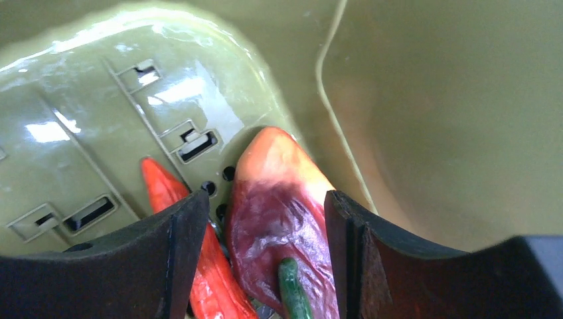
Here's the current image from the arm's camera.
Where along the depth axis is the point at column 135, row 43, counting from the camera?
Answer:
approx. 14.2 centimeters
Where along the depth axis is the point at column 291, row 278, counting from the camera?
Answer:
approx. 15.4 centimeters
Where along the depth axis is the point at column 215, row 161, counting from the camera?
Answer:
approx. 17.1 centimeters
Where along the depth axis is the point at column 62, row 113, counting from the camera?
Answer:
approx. 13.2 centimeters
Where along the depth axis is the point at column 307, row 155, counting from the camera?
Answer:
approx. 17.6 centimeters
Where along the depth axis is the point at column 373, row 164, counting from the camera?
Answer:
approx. 16.3 centimeters
